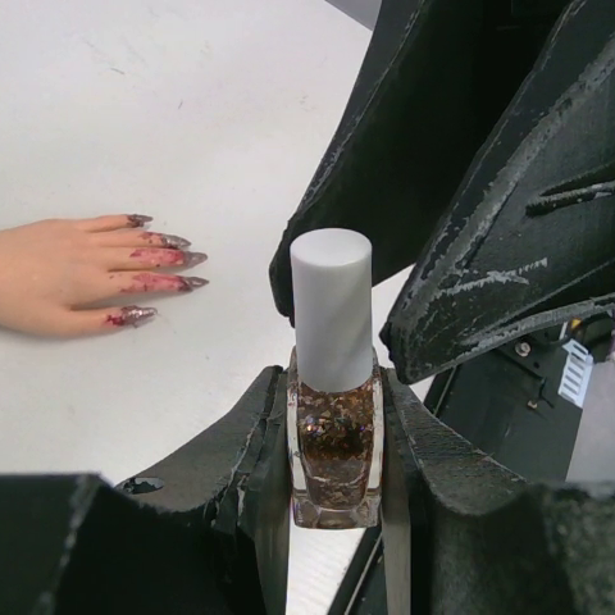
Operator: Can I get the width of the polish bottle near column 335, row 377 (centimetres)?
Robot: 2.0 centimetres
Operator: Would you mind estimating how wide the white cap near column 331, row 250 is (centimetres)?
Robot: 1.5 centimetres
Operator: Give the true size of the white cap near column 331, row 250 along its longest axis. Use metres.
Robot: 0.033 metres
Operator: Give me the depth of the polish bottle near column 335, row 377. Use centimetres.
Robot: 11.3 centimetres
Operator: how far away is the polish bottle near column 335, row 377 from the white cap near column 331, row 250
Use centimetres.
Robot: 2.6 centimetres
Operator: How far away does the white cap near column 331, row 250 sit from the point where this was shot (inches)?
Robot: 4.1 inches
